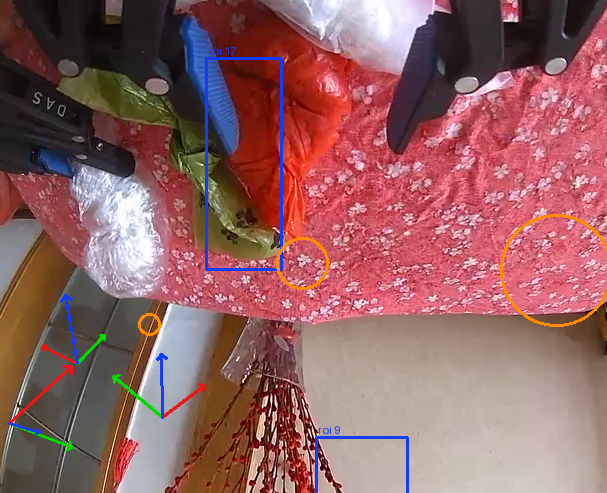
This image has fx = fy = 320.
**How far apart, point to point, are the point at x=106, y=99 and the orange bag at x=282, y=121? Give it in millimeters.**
84 millimeters.

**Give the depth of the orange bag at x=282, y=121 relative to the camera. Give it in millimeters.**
122 millimeters.

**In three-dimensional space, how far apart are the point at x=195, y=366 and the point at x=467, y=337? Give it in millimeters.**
735 millimeters.

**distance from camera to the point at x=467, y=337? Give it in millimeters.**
752 millimeters.

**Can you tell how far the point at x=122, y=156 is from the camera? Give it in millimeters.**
179 millimeters.

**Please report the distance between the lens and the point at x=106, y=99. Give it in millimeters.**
115 millimeters.

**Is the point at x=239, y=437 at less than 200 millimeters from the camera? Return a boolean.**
False

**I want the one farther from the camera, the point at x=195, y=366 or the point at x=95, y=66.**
The point at x=195, y=366.

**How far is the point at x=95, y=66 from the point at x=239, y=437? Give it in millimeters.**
516 millimeters.

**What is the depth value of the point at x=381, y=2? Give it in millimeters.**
82 millimeters.

